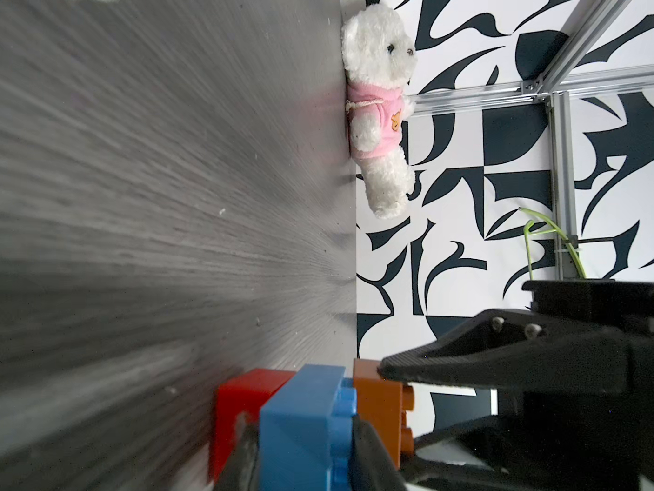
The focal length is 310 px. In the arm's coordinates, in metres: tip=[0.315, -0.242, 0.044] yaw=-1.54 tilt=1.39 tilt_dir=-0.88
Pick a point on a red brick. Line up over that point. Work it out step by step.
Red brick: at (240, 406)
Where the gripper would land: (213, 434)
Error right in the image ≈ 0.000 m
Error up in the image ≈ 0.008 m
Image right, in the arm's axes = (cos(yaw), sin(yaw)) = (cos(-1.54), sin(-1.54)) = (0.031, -1.000)
Image up, in the arm's axes = (-sin(yaw), cos(yaw)) = (1.000, 0.031)
Move = error right × image right + error up × image up = 0.000 × (0.031, -1.000) + 0.008 × (1.000, 0.031) = (0.008, 0.000) m
Goal = tip + move = (0.315, -0.242) + (0.008, 0.000) = (0.323, -0.242) m
Distance to move = √(0.008² + 0.000²) = 0.008 m
Lined up before moving (within 0.02 m)? 0.008 < 0.02, so yes
